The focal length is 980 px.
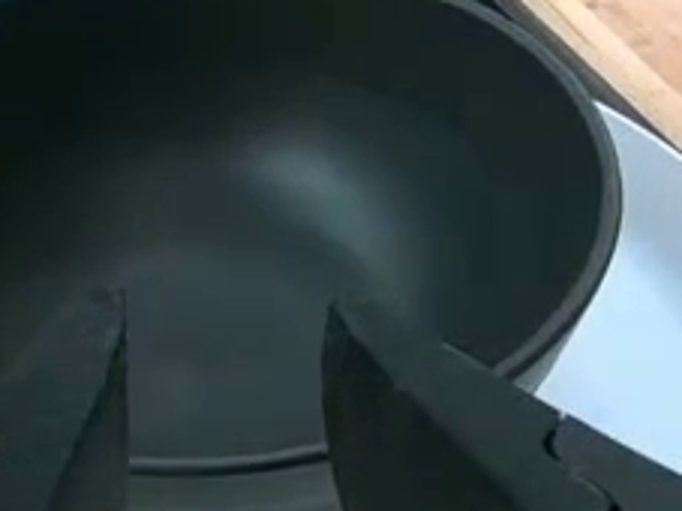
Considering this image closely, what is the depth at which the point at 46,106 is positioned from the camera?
0.757 feet

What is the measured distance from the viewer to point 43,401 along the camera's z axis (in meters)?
0.07

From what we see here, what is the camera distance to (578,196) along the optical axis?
18.8cm

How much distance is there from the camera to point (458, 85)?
22.2cm

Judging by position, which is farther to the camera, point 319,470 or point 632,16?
point 632,16

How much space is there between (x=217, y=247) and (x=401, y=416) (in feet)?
0.54

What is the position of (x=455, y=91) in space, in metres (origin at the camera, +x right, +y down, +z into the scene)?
(0.024, -0.037, 0.224)

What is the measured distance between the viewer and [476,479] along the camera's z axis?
7.2 centimetres

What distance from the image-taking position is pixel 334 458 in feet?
0.34

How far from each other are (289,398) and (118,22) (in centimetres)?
9.9

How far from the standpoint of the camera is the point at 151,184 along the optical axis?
24.4 centimetres

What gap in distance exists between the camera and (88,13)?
228 millimetres

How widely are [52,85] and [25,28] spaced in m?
0.02

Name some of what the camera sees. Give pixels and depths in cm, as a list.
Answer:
- bowl [202, 199]: 24.7 cm

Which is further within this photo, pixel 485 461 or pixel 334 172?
pixel 334 172

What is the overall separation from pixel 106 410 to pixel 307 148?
0.17 metres

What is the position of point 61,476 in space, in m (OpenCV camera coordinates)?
(-0.019, 0.015, 0.064)

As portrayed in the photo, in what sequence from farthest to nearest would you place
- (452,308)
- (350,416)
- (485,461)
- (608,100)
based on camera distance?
(608,100) > (452,308) > (350,416) > (485,461)
